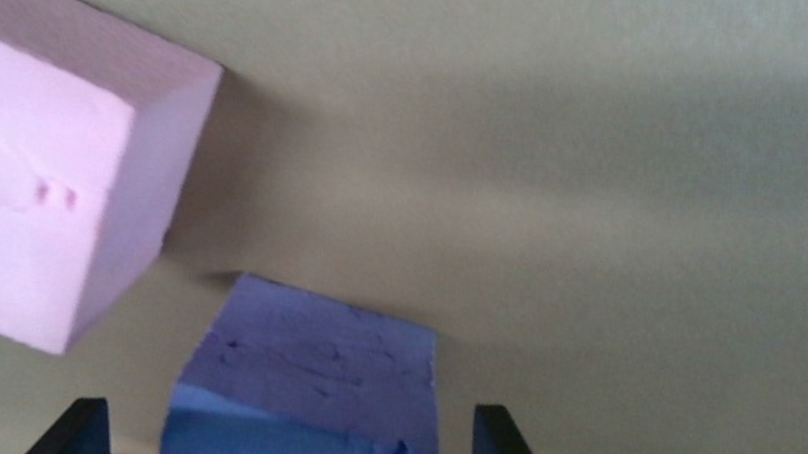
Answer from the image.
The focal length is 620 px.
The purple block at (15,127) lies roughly 102mm from the fingertips.
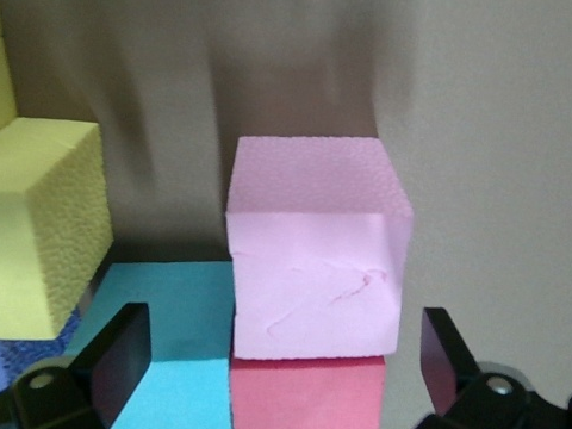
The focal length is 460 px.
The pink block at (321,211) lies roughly 51mm from the fingertips.
